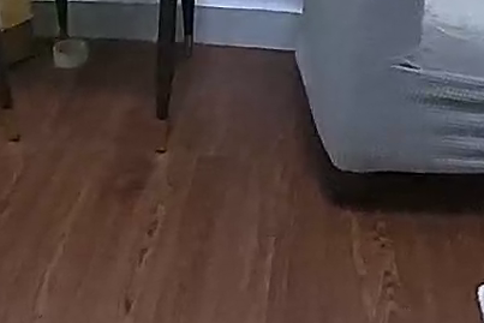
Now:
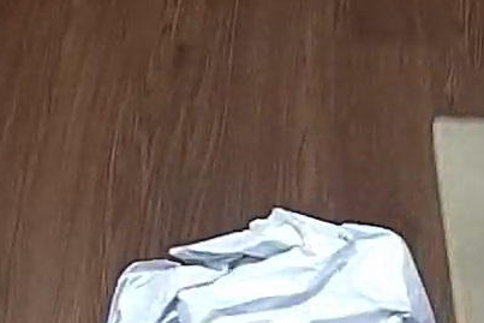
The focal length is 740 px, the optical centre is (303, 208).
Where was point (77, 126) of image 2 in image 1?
out of view
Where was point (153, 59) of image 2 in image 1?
out of view
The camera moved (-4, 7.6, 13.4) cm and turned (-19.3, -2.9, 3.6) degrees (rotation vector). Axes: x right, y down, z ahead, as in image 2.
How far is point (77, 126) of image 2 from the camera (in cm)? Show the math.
Match in image 1: out of view, so can't triangulate
Depth ≈ 76.9 cm
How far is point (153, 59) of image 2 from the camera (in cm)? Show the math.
Match in image 1: out of view, so can't triangulate
Depth ≈ 82.5 cm
